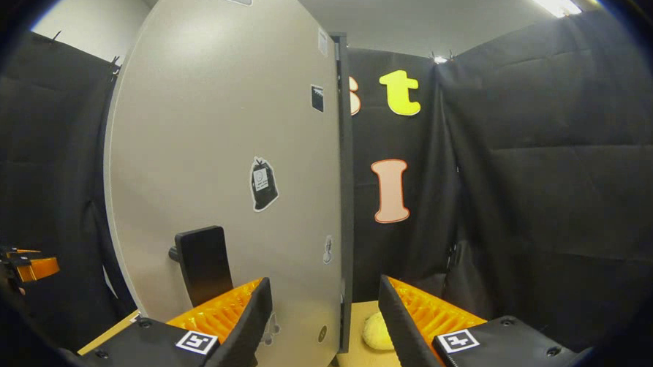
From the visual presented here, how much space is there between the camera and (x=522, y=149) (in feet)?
1.90

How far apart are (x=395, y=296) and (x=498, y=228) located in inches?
33.67

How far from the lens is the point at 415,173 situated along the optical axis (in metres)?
0.99

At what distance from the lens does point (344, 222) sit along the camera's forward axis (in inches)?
16.11

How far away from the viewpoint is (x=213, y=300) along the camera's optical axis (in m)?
0.10

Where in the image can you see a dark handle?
(205, 264)

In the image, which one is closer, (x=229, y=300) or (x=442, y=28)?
(x=229, y=300)

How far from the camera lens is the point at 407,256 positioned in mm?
984

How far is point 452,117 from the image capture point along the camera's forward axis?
0.92 m

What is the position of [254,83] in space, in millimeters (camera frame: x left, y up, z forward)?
(70, 110, 198)

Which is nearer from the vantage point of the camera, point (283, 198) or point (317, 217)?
point (283, 198)

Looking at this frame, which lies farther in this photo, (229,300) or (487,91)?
(487,91)

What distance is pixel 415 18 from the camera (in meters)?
1.02

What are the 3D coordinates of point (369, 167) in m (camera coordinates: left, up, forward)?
(-0.183, 0.075, 0.968)

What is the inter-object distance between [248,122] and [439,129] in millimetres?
1023

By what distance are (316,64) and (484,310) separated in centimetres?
113.5

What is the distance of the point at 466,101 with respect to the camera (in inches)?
32.45

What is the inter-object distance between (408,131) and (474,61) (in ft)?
1.69
